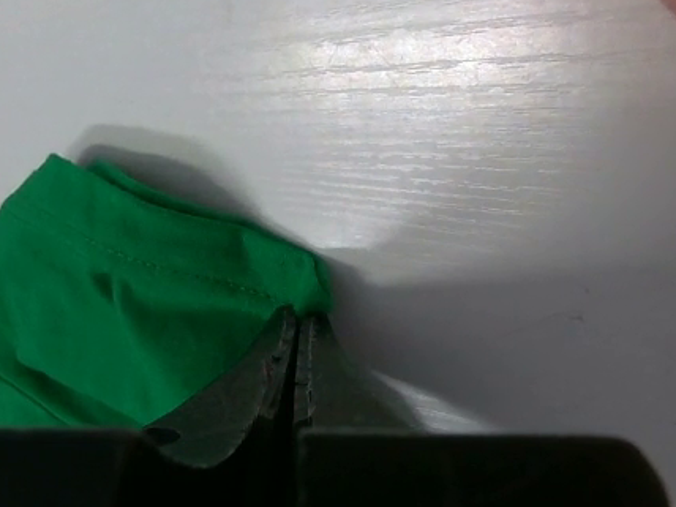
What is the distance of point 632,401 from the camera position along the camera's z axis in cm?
11.6

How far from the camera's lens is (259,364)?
0.104 m

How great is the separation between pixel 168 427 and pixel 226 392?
0.59 inches

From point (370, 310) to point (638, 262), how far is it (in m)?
0.057

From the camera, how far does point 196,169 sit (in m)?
0.156

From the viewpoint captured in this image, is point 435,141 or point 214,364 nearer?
point 435,141

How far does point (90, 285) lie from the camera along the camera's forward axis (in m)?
0.186

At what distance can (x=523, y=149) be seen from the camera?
4.38 inches

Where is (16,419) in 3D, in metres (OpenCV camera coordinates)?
(-0.127, 0.066, 0.242)

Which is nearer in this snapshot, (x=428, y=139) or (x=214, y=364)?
(x=428, y=139)

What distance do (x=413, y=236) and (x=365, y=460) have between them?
0.099 meters

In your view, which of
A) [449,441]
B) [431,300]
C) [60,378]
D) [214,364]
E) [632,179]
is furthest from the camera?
[60,378]

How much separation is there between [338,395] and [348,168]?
5.7 cm

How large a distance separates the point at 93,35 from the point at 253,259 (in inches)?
2.87

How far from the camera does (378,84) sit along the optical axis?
0.400ft

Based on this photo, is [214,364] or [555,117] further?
[214,364]

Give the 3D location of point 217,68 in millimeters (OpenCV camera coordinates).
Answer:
(-28, -42, 141)

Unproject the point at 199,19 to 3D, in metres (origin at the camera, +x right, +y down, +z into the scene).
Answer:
(-0.031, -0.053, 0.139)

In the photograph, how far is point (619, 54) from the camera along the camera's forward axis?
0.321ft

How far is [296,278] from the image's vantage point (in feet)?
0.477

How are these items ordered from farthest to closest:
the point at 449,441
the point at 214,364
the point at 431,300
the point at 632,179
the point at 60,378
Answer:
the point at 60,378 > the point at 214,364 > the point at 431,300 > the point at 632,179 > the point at 449,441

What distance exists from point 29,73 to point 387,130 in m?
0.118

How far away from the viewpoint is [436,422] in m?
0.143
